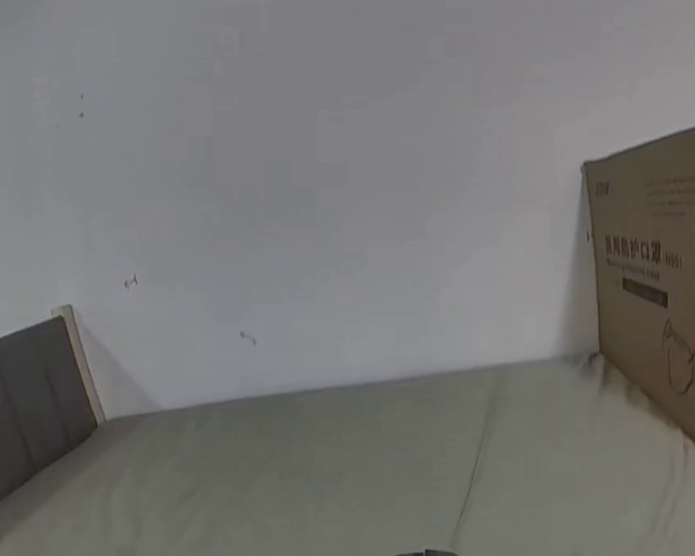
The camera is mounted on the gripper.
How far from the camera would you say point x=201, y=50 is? 1.167 meters.
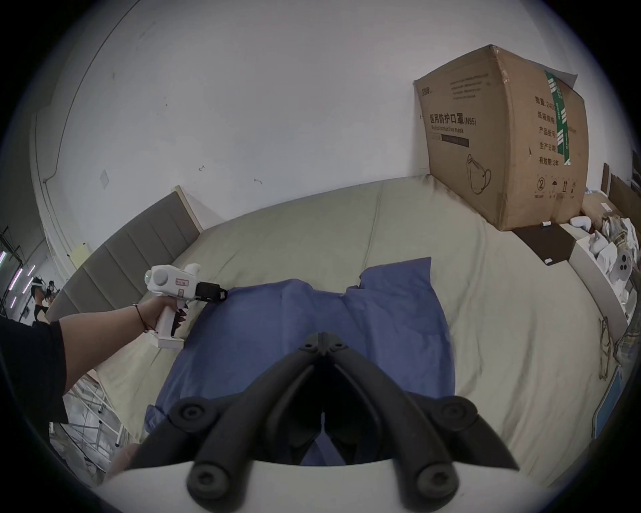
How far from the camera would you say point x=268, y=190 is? 1.012 meters.
